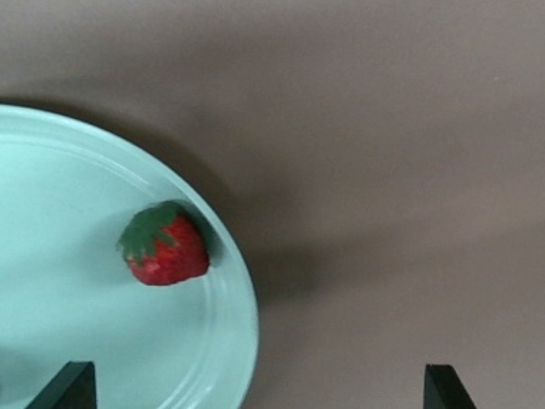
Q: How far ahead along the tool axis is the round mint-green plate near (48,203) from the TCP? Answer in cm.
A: 6.6 centimetres
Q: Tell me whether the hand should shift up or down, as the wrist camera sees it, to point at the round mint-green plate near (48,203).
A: up
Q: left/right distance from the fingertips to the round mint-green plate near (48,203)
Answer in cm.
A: 9.2 centimetres to the left
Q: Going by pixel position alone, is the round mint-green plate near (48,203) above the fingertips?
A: yes
